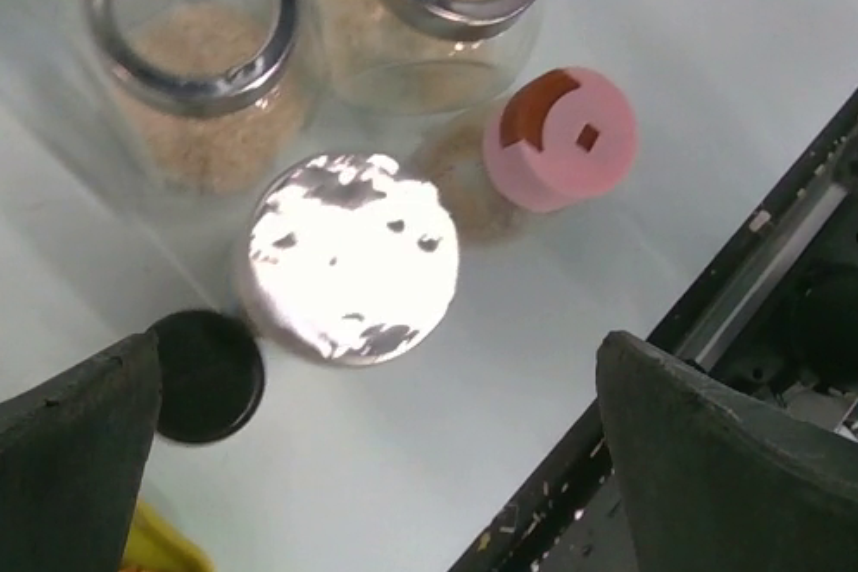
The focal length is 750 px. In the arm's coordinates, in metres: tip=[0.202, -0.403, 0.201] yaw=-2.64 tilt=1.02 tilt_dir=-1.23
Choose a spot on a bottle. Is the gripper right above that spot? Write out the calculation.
Bottle: at (534, 151)
Going straight down, the gripper lands at: (340, 350)
Offset right in the picture ≈ 0.075 m
Offset up in the picture ≈ 0.067 m
Picture right, in the arm's axes = (cos(yaw), sin(yaw)) = (cos(-2.64), sin(-2.64)) = (-0.877, -0.481)
Picture up, in the arm's axes = (-sin(yaw), cos(yaw)) = (0.481, -0.877)
Move = offset right · picture right + offset up · picture up = 0.075 · (-0.877, -0.481) + 0.067 · (0.481, -0.877) = (-0.034, -0.095) m
Target = tip + move = (0.202, -0.403) + (-0.034, -0.095) = (0.168, -0.498) m
Length of the move = √((-0.034)² + (-0.095)²) = 0.101 m
Lined up (within 0.02 m)? 0.101 ≥ 0.02, so no
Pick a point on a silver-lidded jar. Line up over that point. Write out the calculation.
Silver-lidded jar: at (346, 253)
Going straight down, the gripper lands at: (340, 350)
Offset right in the picture ≈ 0.001 m
Offset up in the picture ≈ 0.025 m
Picture right, in the arm's axes = (cos(yaw), sin(yaw)) = (cos(-2.64), sin(-2.64)) = (-0.877, -0.481)
Picture up, in the arm's axes = (-sin(yaw), cos(yaw)) = (0.481, -0.877)
Move = offset right · picture right + offset up · picture up = 0.001 · (-0.877, -0.481) + 0.025 · (0.481, -0.877) = (0.011, -0.022) m
Target = tip + move = (0.202, -0.403) + (0.011, -0.022) = (0.213, -0.425) m
Length of the move = √(0.011² + (-0.022)²) = 0.025 m
Already lined up (within 0.02 m)? 0.025 ≥ 0.02, so no
